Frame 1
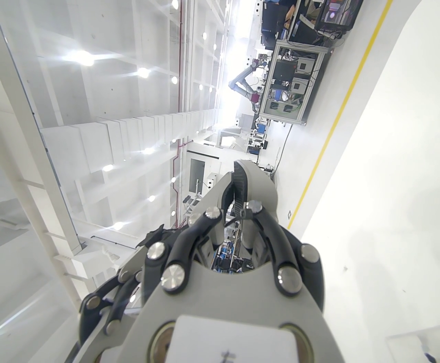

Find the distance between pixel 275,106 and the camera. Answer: about 3.00 metres
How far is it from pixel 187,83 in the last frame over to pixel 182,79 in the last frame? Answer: about 0.28 metres
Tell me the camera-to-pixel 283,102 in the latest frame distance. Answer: about 2.96 metres
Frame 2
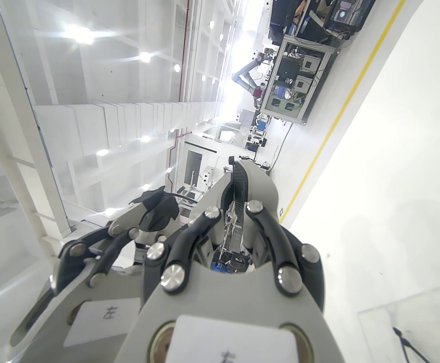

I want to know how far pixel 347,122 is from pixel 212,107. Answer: about 7.73 metres
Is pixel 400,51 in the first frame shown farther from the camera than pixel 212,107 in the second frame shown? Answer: no
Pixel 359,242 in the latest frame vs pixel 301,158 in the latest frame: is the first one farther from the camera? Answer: no
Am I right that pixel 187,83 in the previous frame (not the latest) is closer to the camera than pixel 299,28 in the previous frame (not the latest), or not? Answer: no
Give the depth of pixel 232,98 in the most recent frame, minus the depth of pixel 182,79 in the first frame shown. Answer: 1.13 metres
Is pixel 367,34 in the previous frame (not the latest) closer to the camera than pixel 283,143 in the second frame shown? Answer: yes
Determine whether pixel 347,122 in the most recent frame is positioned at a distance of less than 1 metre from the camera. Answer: no
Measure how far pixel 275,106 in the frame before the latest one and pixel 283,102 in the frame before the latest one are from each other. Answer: about 0.18 metres
